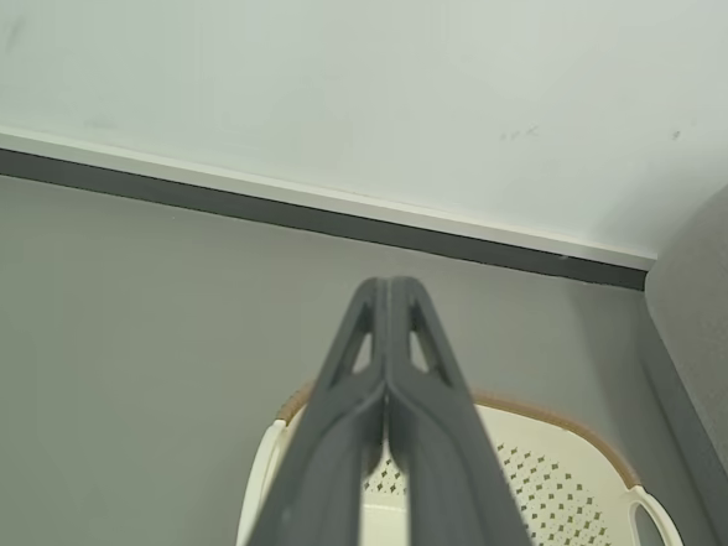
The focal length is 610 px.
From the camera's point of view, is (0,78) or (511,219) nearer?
(0,78)

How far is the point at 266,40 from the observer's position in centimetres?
65.4

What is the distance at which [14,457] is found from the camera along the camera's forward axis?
20.72 inches

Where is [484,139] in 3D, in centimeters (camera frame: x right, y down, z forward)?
(15.1, -16.5, 73.6)

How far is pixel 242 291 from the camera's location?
0.726 metres

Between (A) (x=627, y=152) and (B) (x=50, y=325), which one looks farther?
(A) (x=627, y=152)

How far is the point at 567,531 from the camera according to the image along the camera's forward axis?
0.519m

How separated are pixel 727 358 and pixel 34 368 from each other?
0.680m

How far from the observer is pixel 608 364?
778 millimetres

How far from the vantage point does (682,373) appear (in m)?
0.619

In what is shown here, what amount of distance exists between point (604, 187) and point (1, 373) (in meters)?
0.731

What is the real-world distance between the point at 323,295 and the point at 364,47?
29.7 cm

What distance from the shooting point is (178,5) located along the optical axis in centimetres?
62.9

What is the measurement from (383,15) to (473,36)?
102mm

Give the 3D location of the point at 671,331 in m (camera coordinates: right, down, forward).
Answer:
(0.342, 0.065, 0.648)

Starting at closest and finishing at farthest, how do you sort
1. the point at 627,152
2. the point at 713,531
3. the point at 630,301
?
the point at 713,531 → the point at 627,152 → the point at 630,301

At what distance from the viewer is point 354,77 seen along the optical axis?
682 millimetres

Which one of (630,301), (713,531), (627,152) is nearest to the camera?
(713,531)

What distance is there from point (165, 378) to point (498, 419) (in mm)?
340

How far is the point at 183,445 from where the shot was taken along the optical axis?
574mm

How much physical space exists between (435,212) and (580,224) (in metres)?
0.205

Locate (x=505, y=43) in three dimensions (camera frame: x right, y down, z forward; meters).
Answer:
(0.158, -0.253, 0.656)

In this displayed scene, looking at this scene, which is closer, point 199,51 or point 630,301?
point 199,51
